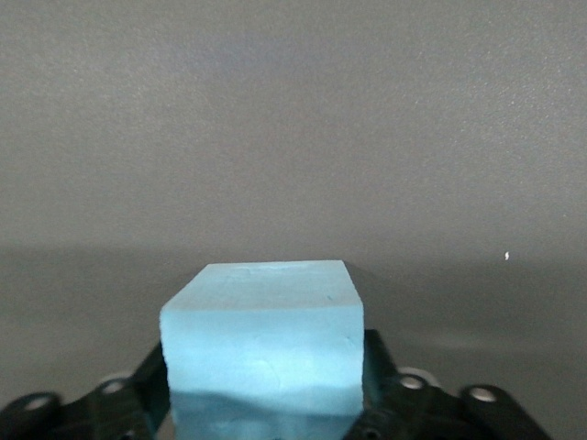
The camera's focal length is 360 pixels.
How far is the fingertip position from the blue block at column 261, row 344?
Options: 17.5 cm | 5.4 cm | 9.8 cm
5.4 cm
